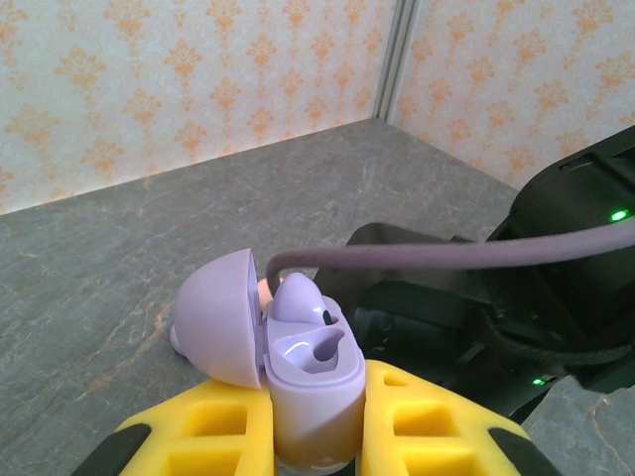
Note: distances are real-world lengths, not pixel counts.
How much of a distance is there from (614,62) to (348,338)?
75.0 centimetres

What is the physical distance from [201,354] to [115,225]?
1.673 ft

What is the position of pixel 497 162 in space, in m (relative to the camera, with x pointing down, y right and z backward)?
(-0.156, 0.376, -0.789)

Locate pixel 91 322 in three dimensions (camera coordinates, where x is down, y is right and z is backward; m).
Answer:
(0.086, -0.227, -0.398)

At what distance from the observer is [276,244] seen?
52.6 cm

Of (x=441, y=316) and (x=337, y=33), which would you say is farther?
(x=337, y=33)

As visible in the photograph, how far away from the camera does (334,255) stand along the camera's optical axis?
0.467ft

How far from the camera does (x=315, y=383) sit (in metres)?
0.070

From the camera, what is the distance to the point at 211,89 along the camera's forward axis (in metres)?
0.640

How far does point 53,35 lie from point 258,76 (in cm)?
31.2

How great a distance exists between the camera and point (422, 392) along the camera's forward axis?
7.1 centimetres

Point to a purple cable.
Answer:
(446, 256)

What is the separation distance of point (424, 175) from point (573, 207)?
59.1cm

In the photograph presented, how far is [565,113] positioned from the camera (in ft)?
2.199

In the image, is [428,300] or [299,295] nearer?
[299,295]

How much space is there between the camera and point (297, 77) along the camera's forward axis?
0.743 metres

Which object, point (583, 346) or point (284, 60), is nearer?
point (583, 346)

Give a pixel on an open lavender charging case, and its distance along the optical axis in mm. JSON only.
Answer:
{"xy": [310, 381], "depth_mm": 71}

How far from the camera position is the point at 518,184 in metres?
0.774
